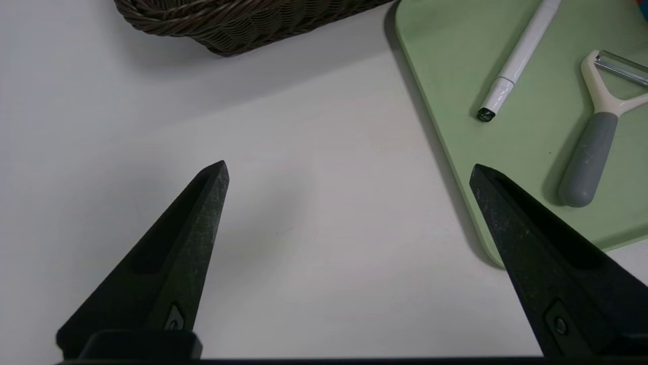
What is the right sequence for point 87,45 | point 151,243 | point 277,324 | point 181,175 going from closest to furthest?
point 151,243
point 277,324
point 181,175
point 87,45

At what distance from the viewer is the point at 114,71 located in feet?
1.029

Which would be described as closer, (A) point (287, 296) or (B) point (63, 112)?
(A) point (287, 296)

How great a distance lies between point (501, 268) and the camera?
26.4 cm

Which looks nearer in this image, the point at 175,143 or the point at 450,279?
the point at 450,279

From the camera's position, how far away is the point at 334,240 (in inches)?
10.79

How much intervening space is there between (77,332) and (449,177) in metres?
0.271

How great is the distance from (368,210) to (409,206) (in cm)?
3.5

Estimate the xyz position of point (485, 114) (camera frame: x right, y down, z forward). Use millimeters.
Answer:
(138, -60, 277)

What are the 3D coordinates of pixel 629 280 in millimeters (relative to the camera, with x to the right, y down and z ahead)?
(67, 21, 71)

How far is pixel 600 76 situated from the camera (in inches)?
10.98

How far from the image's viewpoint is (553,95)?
11.32 inches

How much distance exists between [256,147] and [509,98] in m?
0.230

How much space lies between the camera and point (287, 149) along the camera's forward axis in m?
0.291

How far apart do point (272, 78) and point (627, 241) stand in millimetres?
327

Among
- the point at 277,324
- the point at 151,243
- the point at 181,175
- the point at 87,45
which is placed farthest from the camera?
the point at 87,45

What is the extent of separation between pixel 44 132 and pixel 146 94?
0.334ft

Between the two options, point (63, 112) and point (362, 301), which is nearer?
point (362, 301)

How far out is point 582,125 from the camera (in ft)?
0.922

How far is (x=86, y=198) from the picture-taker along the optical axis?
291 mm

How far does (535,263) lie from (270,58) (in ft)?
0.935

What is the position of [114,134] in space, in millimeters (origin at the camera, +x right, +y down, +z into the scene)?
(-195, -47, 301)

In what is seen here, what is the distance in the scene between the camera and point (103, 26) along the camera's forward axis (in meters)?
0.324
